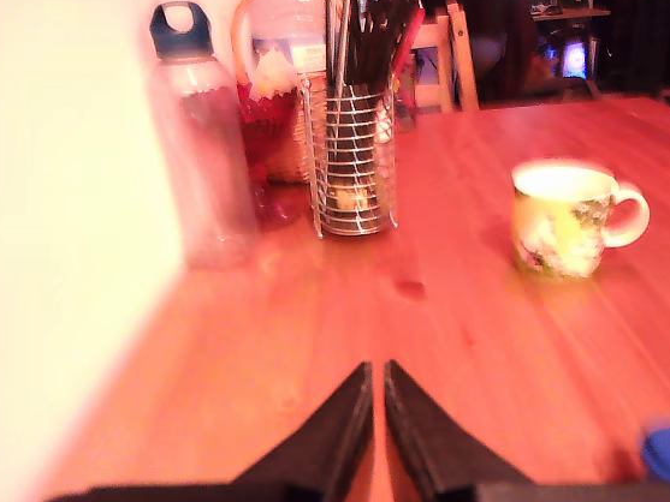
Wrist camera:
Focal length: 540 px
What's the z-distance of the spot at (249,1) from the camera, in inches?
The depth is 25.5 in.
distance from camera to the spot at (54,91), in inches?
That's 14.0 in.
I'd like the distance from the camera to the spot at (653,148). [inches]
That's 25.5 in.
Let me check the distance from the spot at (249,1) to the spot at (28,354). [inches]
Approximately 19.2 in.
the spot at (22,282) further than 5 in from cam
yes
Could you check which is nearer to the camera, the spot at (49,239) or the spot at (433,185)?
The spot at (49,239) is closest.
